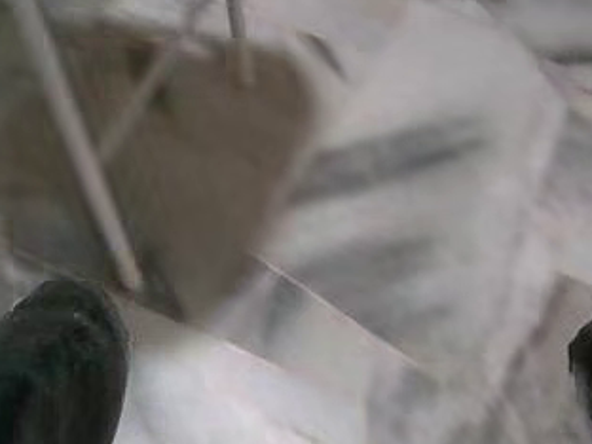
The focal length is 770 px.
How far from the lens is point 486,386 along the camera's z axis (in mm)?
888

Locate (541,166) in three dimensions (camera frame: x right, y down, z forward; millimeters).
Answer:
(354, -79, 1128)

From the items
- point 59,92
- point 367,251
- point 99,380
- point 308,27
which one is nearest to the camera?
point 99,380

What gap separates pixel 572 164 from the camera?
114.1cm

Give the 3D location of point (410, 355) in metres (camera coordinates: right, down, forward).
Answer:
(0.135, 0.158, 0.898)

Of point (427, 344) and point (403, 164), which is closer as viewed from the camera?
point (427, 344)

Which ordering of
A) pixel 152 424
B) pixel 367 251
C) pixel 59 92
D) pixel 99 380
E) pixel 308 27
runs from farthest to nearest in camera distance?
pixel 308 27 → pixel 367 251 → pixel 152 424 → pixel 59 92 → pixel 99 380

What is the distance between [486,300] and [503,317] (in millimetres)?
30

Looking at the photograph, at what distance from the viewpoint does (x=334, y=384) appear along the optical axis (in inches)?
33.92

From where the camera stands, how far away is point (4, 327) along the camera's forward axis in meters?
0.084

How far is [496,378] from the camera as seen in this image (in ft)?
2.942

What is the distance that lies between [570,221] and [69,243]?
0.665 m

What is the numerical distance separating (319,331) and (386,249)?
0.154 meters

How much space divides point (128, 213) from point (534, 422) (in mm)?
545

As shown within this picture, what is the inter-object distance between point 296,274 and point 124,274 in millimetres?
209

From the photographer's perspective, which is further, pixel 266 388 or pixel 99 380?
pixel 266 388

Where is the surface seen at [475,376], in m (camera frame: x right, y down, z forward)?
(0.211, 0.182, 0.895)

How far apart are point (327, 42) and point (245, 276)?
461 millimetres

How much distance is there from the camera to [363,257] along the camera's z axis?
974 millimetres

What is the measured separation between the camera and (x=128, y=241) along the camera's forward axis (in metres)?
0.929

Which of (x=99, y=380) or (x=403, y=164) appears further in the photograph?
(x=403, y=164)

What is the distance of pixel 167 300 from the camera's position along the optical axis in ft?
2.924

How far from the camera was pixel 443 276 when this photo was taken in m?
0.975
